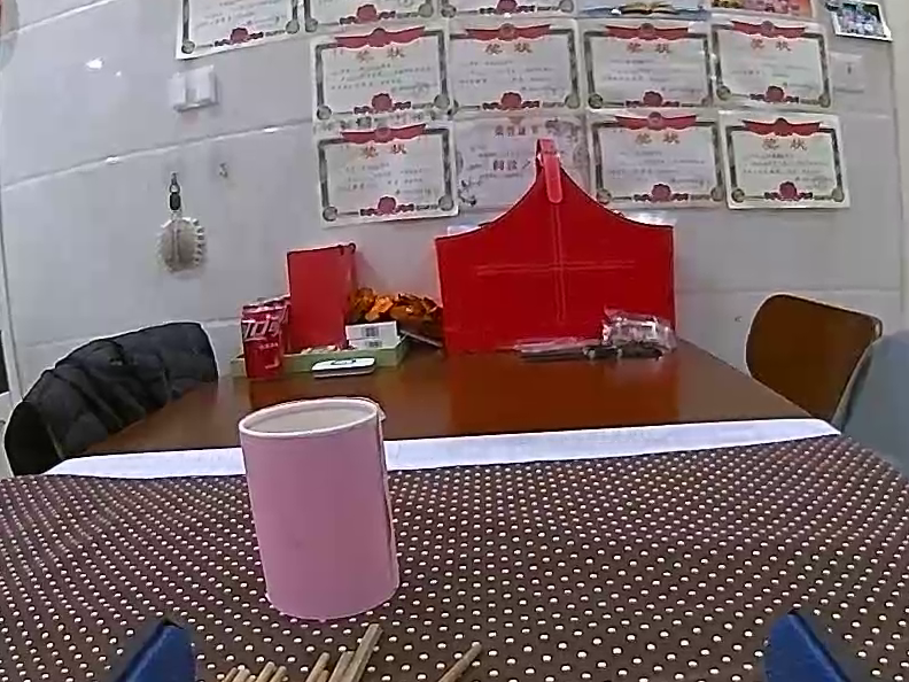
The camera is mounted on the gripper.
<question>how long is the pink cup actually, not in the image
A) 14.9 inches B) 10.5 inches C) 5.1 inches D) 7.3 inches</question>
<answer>C</answer>
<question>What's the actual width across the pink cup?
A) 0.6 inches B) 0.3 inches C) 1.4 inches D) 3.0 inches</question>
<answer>D</answer>
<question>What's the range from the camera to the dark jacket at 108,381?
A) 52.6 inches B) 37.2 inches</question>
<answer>B</answer>
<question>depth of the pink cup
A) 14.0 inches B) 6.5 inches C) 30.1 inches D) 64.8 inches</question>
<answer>A</answer>
